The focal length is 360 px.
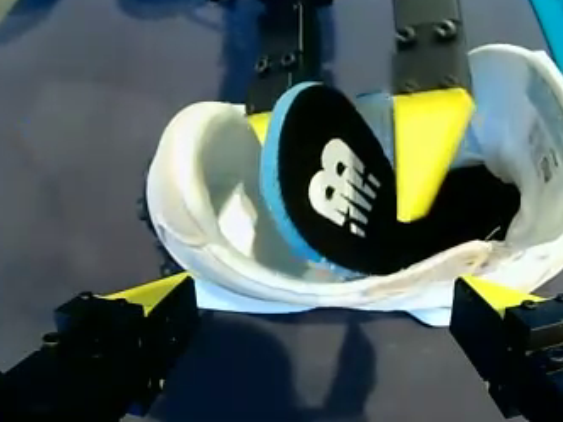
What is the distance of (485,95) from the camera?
0.388ft

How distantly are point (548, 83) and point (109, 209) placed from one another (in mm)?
243

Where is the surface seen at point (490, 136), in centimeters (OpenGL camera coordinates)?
(9.0, 3.0, -13.3)

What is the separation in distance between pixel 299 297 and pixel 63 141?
209mm

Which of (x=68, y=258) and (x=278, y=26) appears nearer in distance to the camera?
(x=278, y=26)

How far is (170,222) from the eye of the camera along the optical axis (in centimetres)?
12.0

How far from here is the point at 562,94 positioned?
0.08 meters

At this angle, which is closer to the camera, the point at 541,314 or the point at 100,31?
the point at 541,314

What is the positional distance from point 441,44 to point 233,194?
0.09 m

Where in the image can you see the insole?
[326, 183]

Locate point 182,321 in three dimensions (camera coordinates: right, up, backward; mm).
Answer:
(-30, -34, -101)

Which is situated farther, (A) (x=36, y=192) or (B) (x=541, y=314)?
(A) (x=36, y=192)

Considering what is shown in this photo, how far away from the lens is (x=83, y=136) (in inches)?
9.09

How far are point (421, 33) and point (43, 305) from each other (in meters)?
0.26

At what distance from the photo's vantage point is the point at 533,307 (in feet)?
0.24

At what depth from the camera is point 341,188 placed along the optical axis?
10.3cm

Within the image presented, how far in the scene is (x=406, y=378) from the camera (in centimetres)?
20.2

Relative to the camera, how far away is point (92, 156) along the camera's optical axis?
227 millimetres
